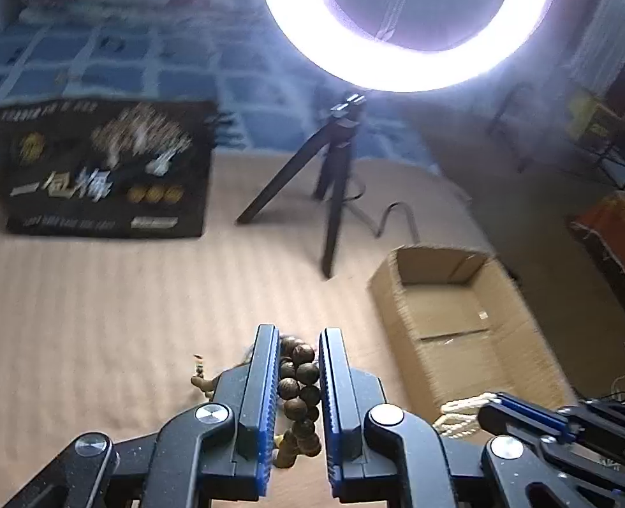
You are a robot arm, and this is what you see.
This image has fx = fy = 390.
So how far away from us is the black bag at (103, 168) in this picture? Roughly is fine.

34 cm

What's the camera depth reading for pixel (544, 425)? Roughly is fine.

18 cm

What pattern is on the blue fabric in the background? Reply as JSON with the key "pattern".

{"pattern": "checked"}

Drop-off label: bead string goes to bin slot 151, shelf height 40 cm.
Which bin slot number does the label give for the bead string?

The label gives bin slot 151 for the bead string.

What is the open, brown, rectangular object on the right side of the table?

It is an open cardboard box.

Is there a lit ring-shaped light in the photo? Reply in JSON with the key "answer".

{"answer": "yes"}

